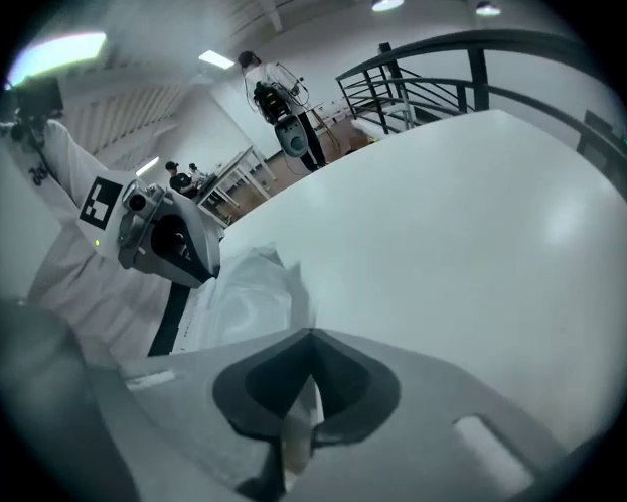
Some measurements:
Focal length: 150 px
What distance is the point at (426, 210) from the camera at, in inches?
4.9 in
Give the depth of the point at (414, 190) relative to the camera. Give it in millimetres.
141 mm
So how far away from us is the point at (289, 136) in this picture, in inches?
60.0 in
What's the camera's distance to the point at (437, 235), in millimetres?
107 mm
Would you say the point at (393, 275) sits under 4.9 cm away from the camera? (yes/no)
No
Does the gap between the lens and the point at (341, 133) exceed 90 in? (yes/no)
Yes
